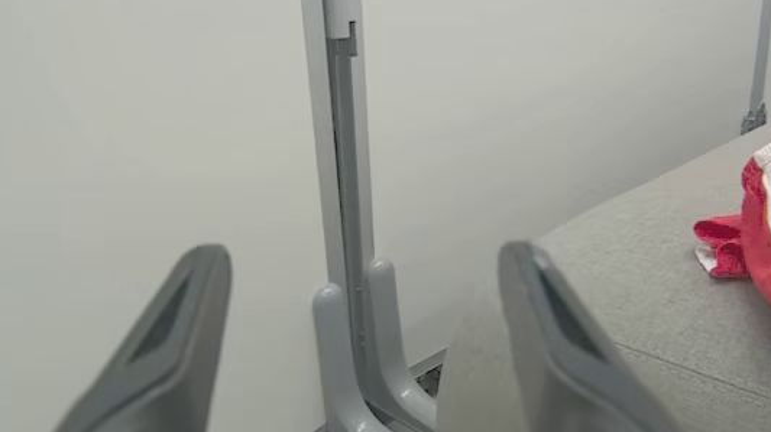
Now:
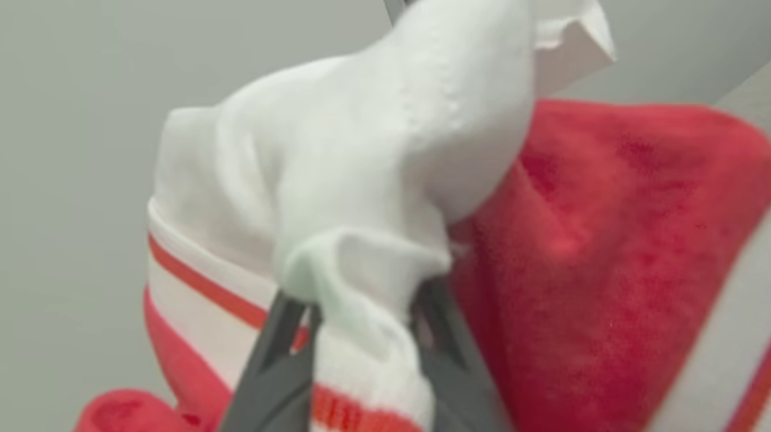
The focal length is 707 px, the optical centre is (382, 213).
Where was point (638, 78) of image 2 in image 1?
[537, 167]
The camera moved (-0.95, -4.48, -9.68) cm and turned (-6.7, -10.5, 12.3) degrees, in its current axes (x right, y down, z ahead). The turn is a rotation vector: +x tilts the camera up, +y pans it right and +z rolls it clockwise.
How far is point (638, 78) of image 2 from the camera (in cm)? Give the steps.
In image 1: (537, 167)
Lens distortion: small
Without the rotation = (537, 167) rotated by (6.7, 10.5, -12.3) degrees = (659, 29)
Disparity in y = 29 - 78 = -49 px
Pixels from centre = 29 - 213 = -184 px
Depth = (focal length * move down - pixels from centre * move ahead) / disparity = (707 * (-4.48) - (-184) * (-9.68)) / (-49) = (-3167.36 - 1781.12) / (-49) = -4948.48 / (-49) = 101.0 cm
